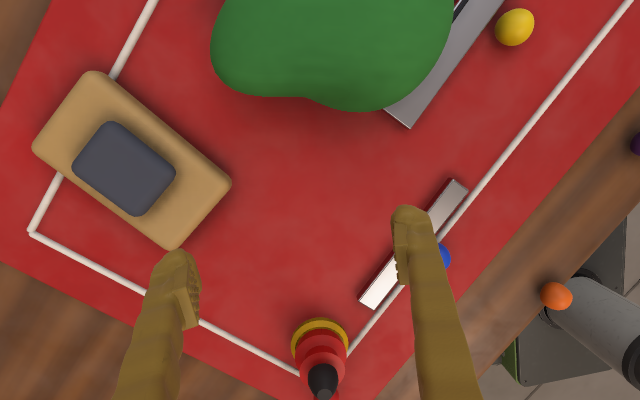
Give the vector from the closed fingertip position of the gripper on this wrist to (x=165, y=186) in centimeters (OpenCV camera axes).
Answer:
(-10.1, -3.4, 7.7)

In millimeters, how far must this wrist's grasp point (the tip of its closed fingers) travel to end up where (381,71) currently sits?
115

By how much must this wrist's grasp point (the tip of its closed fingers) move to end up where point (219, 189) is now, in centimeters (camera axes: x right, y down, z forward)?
(-6.6, -3.3, 9.2)

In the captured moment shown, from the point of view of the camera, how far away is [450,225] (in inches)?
12.07

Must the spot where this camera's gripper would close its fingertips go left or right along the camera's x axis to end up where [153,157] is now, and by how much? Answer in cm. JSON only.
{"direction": "left", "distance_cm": 10.6}

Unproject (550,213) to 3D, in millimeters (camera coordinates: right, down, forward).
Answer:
(218, 13, 320)

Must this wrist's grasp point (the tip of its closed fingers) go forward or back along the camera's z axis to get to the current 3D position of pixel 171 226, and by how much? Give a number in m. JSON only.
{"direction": "forward", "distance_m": 0.097}

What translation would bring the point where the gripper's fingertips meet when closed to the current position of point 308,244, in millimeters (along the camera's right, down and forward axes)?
(2, 16, 134)

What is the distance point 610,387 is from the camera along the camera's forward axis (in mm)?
1395

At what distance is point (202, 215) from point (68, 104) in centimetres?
12.1

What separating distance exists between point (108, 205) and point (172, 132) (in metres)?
0.076

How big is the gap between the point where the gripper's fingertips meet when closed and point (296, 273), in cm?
14.7

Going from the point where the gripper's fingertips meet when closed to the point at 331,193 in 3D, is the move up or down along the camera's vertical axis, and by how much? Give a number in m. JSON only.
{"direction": "up", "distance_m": 0.030}

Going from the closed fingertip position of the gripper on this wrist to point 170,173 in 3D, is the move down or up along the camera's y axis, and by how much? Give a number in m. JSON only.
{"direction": "up", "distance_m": 0.044}

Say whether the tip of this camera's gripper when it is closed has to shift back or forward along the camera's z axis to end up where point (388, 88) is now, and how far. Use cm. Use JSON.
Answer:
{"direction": "forward", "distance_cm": 3.7}

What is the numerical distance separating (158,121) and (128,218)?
0.261 ft

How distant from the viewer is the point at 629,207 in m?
0.324

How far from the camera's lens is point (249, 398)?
35.1cm

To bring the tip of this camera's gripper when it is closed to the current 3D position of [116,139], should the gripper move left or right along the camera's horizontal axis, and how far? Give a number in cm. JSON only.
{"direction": "left", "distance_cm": 12.8}

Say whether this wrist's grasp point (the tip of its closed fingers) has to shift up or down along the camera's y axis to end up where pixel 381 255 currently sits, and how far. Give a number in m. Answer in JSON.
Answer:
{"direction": "down", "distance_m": 0.027}
